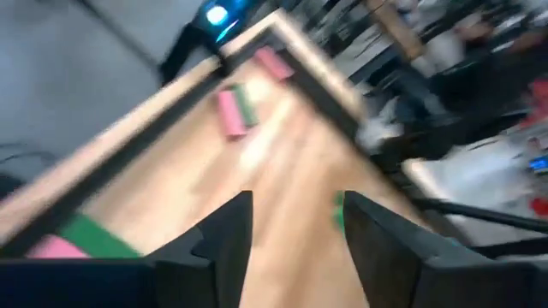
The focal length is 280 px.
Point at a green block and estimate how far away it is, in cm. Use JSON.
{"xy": [250, 119], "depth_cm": 42.7}
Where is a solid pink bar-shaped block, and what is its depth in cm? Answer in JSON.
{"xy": [229, 111], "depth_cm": 40.8}
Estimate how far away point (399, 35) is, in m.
1.363
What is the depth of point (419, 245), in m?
0.065
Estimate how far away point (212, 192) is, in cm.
35.0
